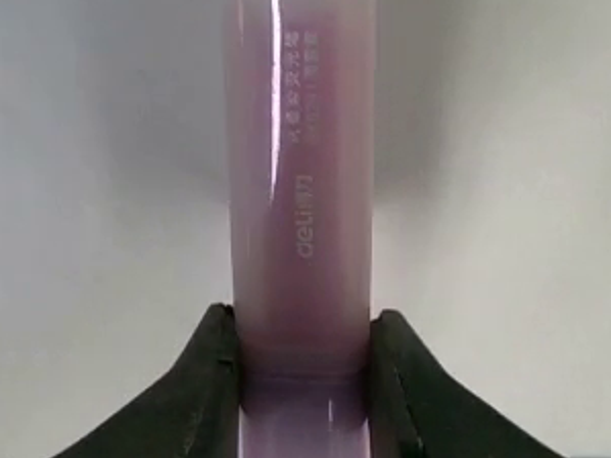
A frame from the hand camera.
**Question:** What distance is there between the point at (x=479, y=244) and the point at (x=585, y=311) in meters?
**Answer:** 0.034 meters

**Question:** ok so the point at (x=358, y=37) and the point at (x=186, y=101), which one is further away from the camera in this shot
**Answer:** The point at (x=186, y=101)

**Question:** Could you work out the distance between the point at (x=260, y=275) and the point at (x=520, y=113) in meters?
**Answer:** 0.076 meters

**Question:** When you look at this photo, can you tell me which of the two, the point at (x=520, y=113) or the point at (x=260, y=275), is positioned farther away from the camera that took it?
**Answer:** The point at (x=520, y=113)

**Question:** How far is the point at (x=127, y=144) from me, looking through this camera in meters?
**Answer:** 0.172 meters

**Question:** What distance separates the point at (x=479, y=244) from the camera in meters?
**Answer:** 0.186 meters

